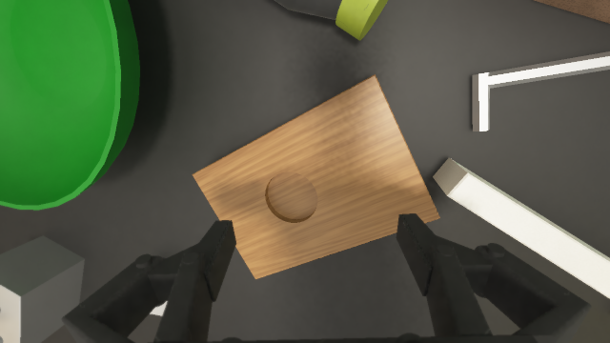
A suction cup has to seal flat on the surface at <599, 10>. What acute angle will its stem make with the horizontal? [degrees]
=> 0°
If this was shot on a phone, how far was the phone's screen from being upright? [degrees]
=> 69°
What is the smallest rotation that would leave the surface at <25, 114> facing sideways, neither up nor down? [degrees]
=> 62°
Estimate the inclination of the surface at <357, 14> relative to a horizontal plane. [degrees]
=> 37°
